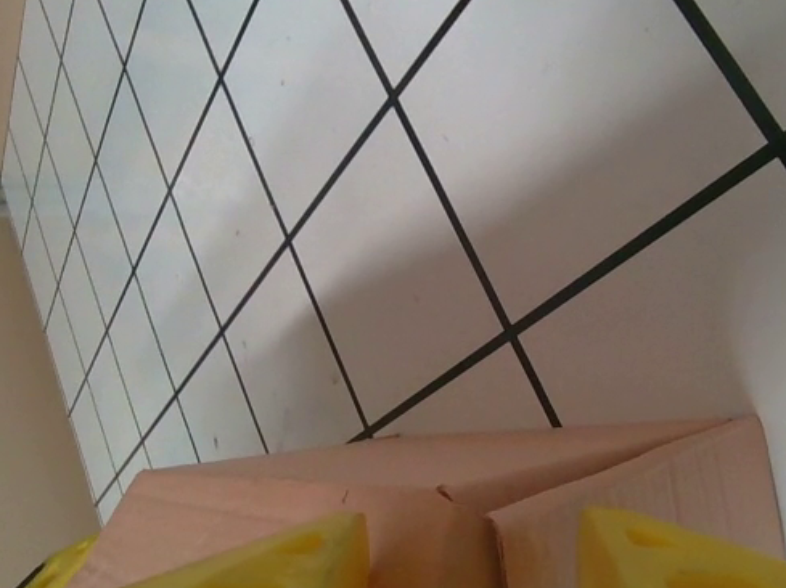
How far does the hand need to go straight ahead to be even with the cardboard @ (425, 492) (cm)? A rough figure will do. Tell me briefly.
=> About 1 centimeter along the axis.
